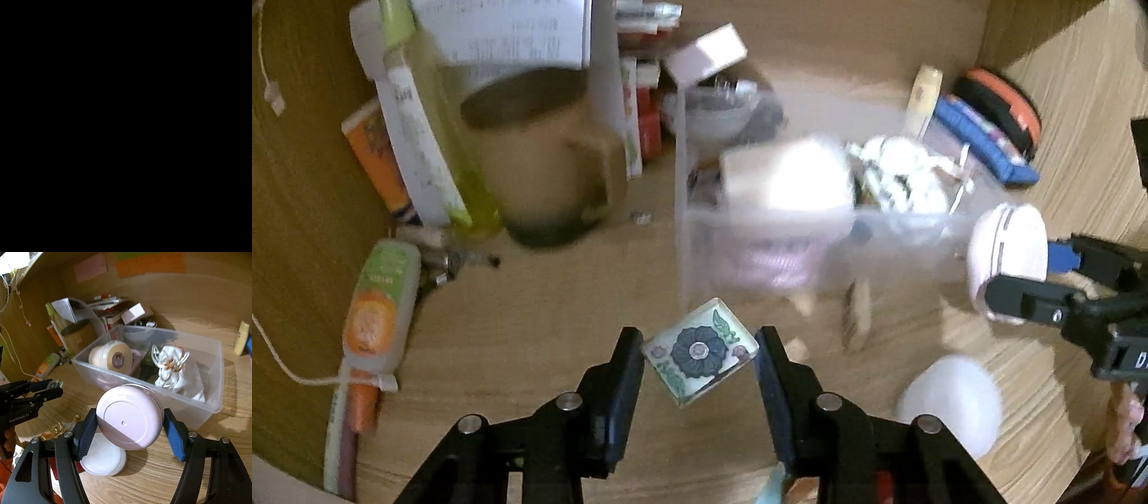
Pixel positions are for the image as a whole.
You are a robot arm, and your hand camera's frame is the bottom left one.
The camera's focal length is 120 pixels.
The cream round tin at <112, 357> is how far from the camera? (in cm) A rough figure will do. About 19 cm
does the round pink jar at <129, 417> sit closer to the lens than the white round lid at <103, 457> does Yes
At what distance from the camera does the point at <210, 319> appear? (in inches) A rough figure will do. About 10 in
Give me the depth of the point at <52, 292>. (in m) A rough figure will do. About 0.32 m
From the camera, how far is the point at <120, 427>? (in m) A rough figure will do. About 0.10 m
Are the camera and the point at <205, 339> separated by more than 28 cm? No
